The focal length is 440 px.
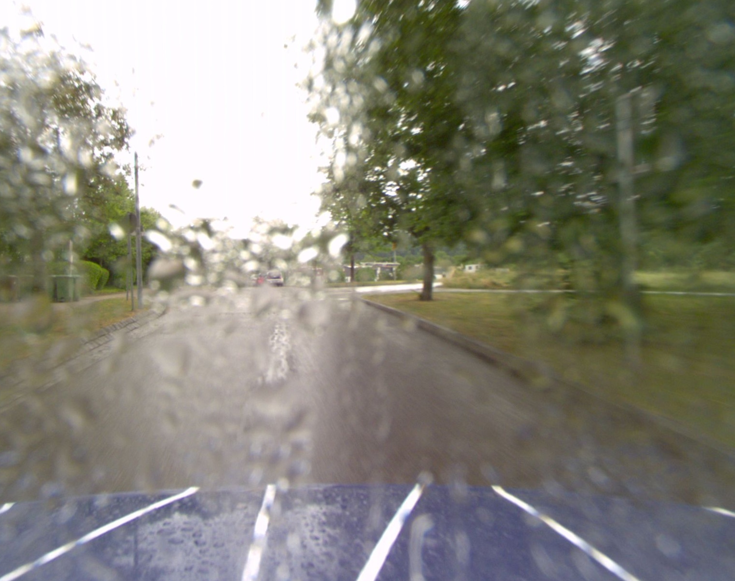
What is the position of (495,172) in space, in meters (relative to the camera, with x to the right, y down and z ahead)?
(1.73, -1.71, 6.76)

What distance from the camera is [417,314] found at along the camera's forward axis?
12.8 m

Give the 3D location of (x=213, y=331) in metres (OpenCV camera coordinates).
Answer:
(-3.72, 0.99, 10.00)

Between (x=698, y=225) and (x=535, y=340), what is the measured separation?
9.31 ft

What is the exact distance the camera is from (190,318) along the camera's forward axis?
39.7 feet

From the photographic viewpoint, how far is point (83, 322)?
9373mm

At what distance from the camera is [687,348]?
8.02 m

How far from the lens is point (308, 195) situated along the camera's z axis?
59.7ft

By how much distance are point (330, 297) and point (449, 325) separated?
957cm

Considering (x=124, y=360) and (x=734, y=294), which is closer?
(x=124, y=360)

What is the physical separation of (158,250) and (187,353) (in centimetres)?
3268

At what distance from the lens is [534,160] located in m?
6.90

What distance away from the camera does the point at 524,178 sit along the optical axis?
672cm

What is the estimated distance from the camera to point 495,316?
12133 mm

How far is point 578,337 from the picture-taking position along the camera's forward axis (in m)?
6.97

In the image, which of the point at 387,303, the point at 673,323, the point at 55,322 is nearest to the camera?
the point at 55,322

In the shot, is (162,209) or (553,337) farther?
(162,209)

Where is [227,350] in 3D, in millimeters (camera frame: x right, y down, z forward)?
(-2681, 1140, 7960)

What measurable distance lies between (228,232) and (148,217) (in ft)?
22.8

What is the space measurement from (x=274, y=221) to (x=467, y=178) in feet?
172

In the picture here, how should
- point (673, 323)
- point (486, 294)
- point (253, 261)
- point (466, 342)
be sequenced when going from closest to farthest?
point (466, 342)
point (673, 323)
point (486, 294)
point (253, 261)

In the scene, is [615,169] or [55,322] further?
[55,322]

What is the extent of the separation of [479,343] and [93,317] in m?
9.08
